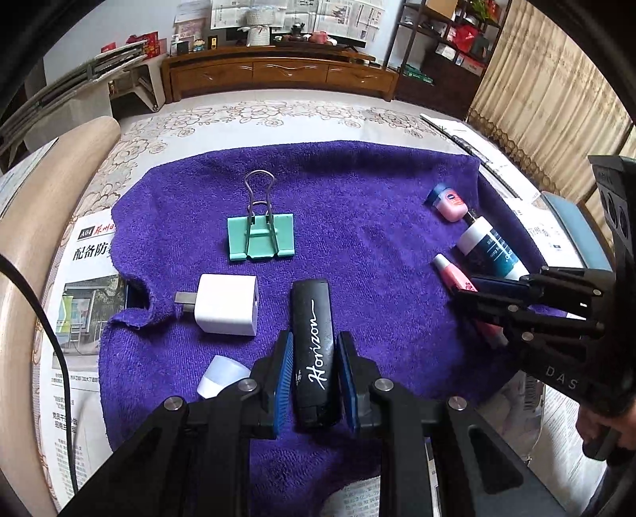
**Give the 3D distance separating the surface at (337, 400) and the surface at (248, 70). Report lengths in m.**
1.922 m.

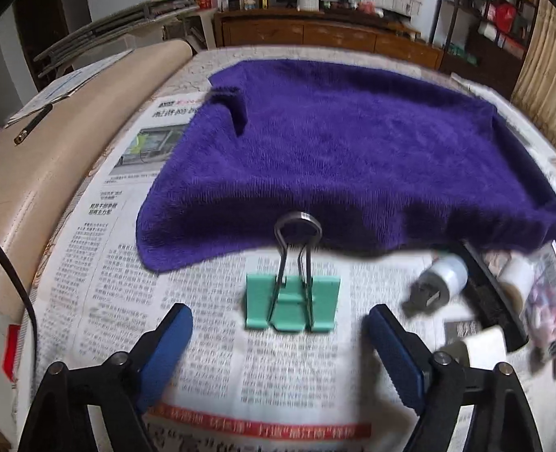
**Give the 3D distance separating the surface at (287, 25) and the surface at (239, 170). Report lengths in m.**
1.901 m.

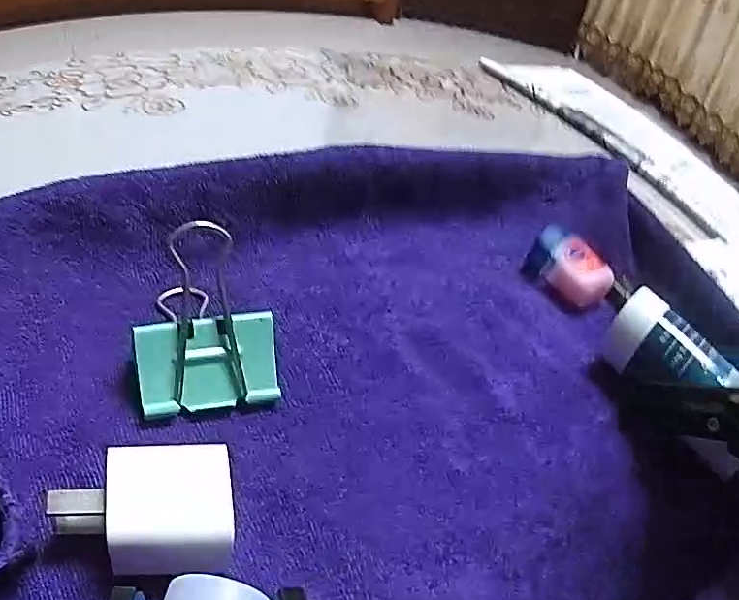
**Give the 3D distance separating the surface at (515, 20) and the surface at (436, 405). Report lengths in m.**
2.636 m.

